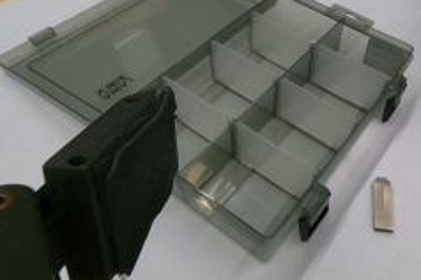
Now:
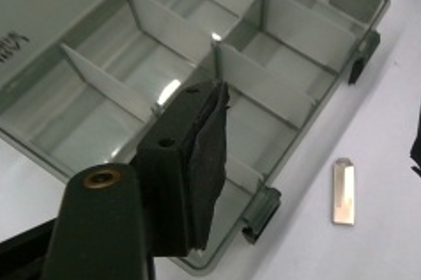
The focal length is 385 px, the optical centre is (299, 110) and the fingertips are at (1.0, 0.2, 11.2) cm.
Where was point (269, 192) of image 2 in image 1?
[320, 190]
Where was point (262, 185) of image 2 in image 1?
[315, 181]
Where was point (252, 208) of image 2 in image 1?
[306, 201]
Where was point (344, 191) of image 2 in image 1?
[384, 203]
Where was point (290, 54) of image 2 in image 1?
[333, 99]
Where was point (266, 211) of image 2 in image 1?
[320, 205]
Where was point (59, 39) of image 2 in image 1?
[154, 80]
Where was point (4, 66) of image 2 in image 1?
[114, 97]
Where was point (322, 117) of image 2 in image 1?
[359, 146]
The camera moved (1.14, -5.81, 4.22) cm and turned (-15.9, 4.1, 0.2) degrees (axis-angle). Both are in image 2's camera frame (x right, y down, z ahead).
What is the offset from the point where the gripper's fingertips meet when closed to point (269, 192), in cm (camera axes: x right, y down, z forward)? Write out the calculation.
Same point in image 1: (320, 190)
Lens distortion: small
With the camera's turn undone = (320, 190) rotated by (15.9, -4.1, -0.2) degrees = (292, 82)
Disparity in y = 82 - 192 = -110 px
Pixels from centre = 82 - 110 = -28 px
Depth = (focal length * move down - pixels from centre * move ahead) / disparity = (385 * (-5.81) - (-28) * 4.22) / (-110) = (-2236.85 - (-118.16)) / (-110) = -2118.69 / (-110) = 19.3 cm
Right of the camera = (x - centre x) * depth / focal length = (269 - 299) * 19.3 / 385 = -1.5 cm
Down from the camera = (y - centre y) * depth / focal length = (192 - 110) * 19.3 / 385 = 4.1 cm
From the fingertips = (right, down, depth) - fingertips = (-1.5, 4.1, 19.3) - (1.0, 0.2, 11.2) = (-2.5, 3.9, 8.1) cm
If I closed now, would that point be between the fingertips? no
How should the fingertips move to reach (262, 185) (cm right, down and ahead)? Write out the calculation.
Same point in image 1: (315, 181)
Lens distortion: small
With the camera's turn undone = (315, 181) rotated by (15.9, -4.1, -0.2) degrees = (287, 73)
Disparity in y = 73 - 185 = -112 px
Pixels from centre = 73 - 110 = -37 px
Depth = (focal length * move down - pixels from centre * move ahead) / disparity = (385 * (-5.81) - (-37) * 4.22) / (-112) = (-2236.85 - (-156.14)) / (-112) = -2080.71 / (-112) = 18.6 cm
Right of the camera = (x - centre x) * depth / focal length = (262 - 299) * 18.6 / 385 = -1.8 cm
Down from the camera = (y - centre y) * depth / focal length = (185 - 110) * 18.6 / 385 = 3.6 cm
From the fingertips = (right, down, depth) - fingertips = (-1.8, 3.6, 18.6) - (1.0, 0.2, 11.2) = (-2.8, 3.4, 7.4) cm
If I closed now, would that point be between the fingertips? no
